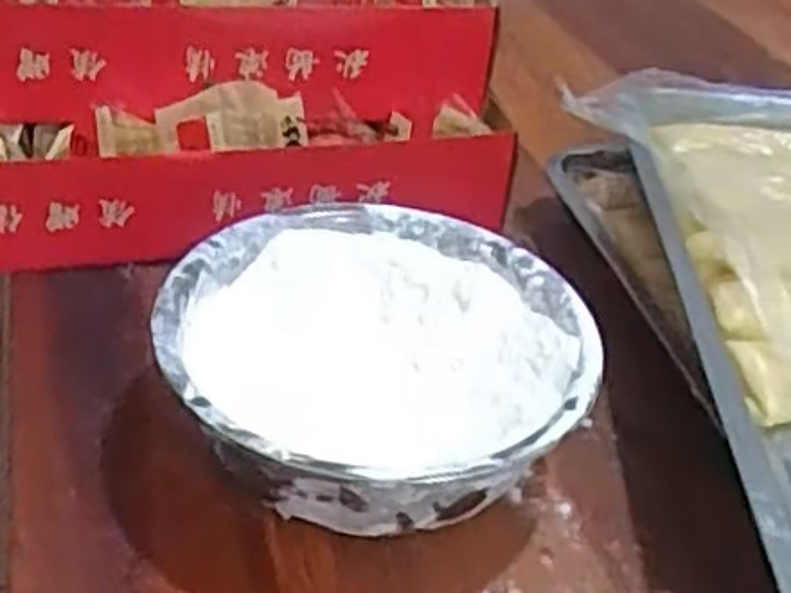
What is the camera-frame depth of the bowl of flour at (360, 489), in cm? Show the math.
Edge pixels: (153, 356), (604, 356)
Actual size across the view ≈ 24.2 cm
Size in the image = 604 - 153 = 451 px
Focal length ≈ 1070 px
Depth = focal length × actual size / size in the image = 1070 × 24.2 / 451 = 57.4 cm
